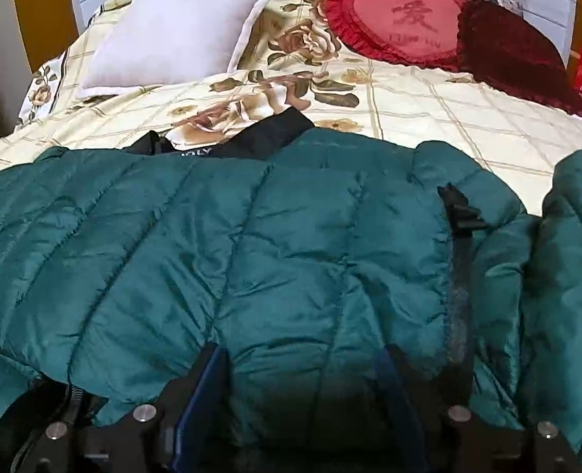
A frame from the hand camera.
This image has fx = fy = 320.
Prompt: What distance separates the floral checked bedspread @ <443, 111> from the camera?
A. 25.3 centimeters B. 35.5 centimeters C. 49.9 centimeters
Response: B

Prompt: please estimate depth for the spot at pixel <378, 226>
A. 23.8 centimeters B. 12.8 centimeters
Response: B

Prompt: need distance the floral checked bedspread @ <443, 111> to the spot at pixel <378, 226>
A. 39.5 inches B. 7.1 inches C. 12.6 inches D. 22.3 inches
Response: C

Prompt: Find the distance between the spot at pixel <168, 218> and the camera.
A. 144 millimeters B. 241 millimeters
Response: A

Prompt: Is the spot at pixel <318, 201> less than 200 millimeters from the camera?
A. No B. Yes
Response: B

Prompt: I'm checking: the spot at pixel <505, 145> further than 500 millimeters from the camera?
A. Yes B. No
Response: B

